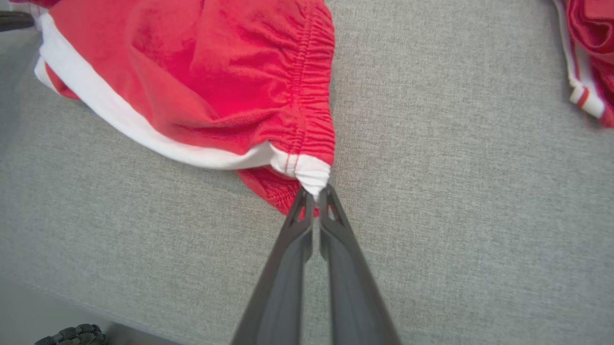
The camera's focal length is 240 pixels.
**Please estimate how far the waistband @ <309, 174> lies from the point at <164, 279>. Give it in inches.**
4.9

**For this image, is the waistband @ <309, 174> less than 5in away from the camera?**
Yes.

**is the point at <164, 279> nearer to camera compared to the point at <292, 240>**
No.

